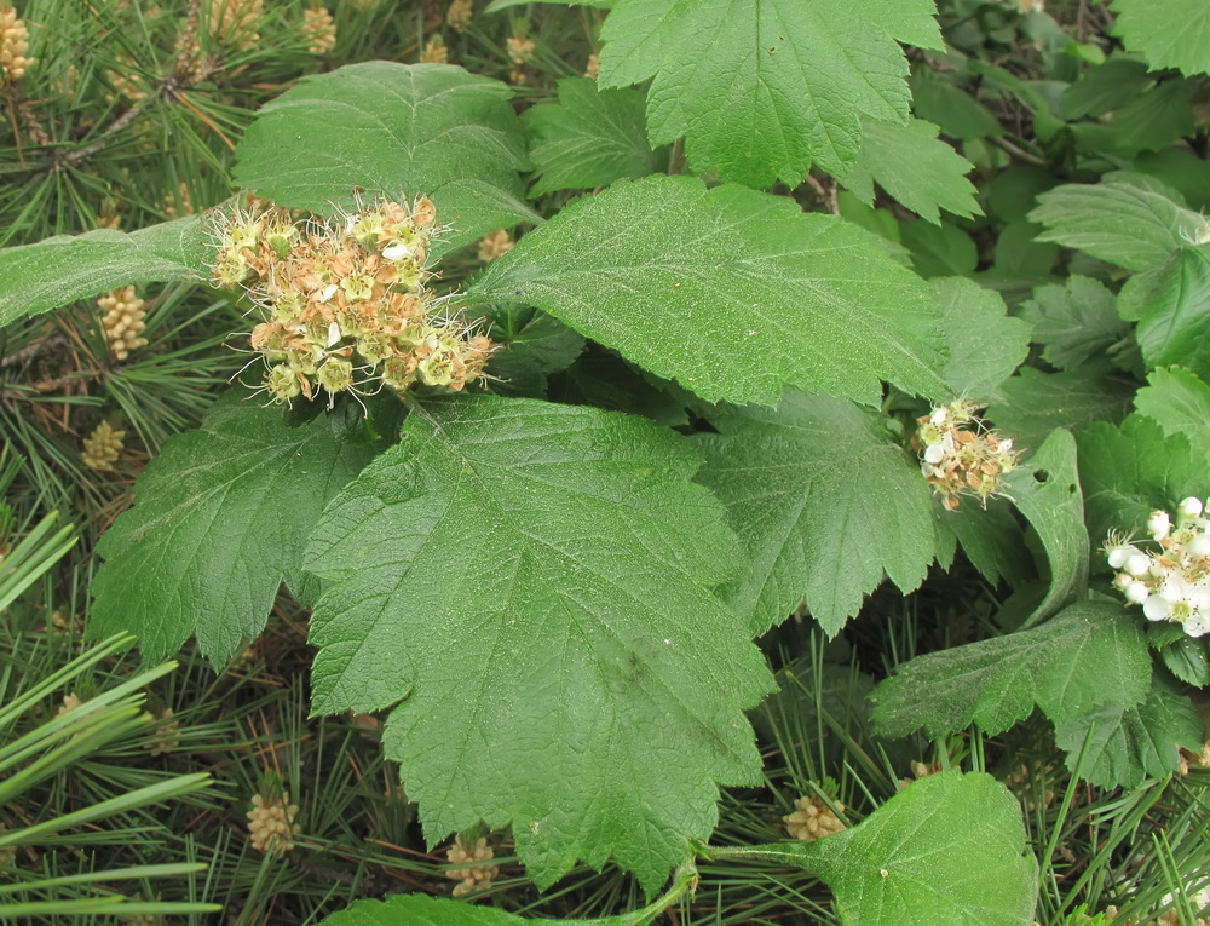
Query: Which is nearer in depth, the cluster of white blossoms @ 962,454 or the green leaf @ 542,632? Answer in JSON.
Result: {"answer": "green leaf"}
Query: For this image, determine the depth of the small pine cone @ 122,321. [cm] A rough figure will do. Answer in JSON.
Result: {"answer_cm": 36}
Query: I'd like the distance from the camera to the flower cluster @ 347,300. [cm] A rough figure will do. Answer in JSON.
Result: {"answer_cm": 27}
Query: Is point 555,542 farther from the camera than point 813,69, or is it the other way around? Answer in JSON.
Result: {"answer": "point 813,69"}
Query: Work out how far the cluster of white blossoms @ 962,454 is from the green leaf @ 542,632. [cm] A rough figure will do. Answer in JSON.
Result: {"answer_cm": 11}
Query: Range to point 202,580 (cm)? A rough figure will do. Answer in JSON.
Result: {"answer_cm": 28}
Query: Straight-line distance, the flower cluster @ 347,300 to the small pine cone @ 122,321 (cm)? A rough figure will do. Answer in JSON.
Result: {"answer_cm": 12}
